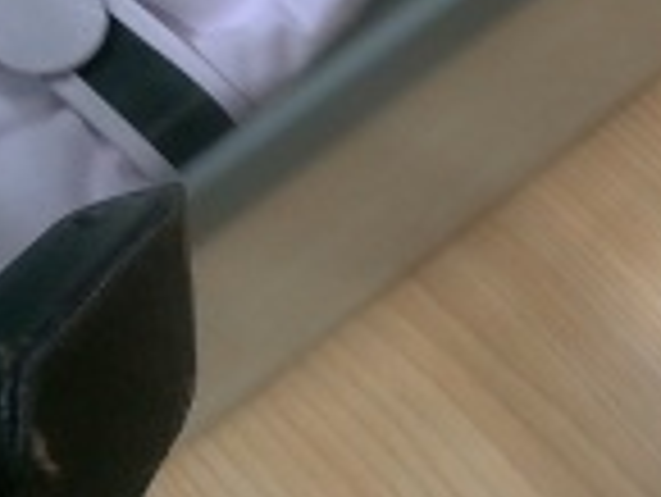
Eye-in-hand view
### Estimate the distance from the camera to point <25, 458>.
0.069 m

### Estimate the distance from the camera to point <289, 426>.
0.240 m

### Estimate the distance from the camera to point <230, 394>.
0.236 m

### Estimate the distance from the camera to point <271, 75>.
0.215 m

### Estimate the distance from the camera to point <581, 266>.
0.233 m

